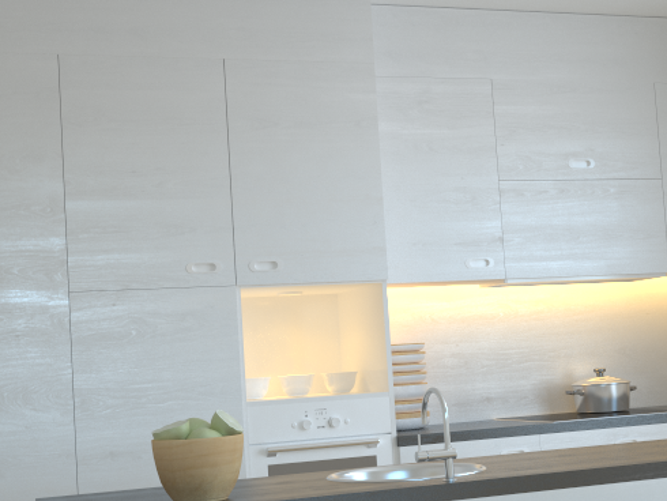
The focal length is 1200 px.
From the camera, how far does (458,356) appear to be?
5.33 meters

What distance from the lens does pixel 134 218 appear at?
4.37 meters

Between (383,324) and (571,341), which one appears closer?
(383,324)

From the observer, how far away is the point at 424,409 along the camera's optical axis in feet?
9.53

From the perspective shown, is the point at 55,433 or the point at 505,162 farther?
the point at 505,162

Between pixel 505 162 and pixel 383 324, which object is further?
pixel 505 162

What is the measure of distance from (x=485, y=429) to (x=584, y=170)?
126 cm

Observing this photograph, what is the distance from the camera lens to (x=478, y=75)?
508cm

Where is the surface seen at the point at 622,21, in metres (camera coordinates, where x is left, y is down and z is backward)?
(-1.29, -1.02, -5.33)

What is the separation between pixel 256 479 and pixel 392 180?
205cm

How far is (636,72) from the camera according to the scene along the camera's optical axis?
532 cm

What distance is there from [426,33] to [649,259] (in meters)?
1.39

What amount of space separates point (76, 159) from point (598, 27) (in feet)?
7.82

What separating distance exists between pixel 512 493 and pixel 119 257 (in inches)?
80.4

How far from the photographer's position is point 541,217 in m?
5.10

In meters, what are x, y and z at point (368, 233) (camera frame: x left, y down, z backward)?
(-0.13, -0.06, -4.63)

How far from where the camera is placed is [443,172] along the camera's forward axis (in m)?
4.98

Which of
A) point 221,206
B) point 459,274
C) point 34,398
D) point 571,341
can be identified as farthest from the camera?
point 571,341

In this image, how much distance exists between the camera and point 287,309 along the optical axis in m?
5.11

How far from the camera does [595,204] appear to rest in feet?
17.0

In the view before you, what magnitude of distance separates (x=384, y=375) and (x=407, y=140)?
984 mm

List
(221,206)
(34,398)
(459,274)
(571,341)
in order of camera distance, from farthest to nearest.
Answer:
1. (571,341)
2. (459,274)
3. (221,206)
4. (34,398)

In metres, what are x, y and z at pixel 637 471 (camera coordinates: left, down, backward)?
(-0.73, 0.53, -2.85)
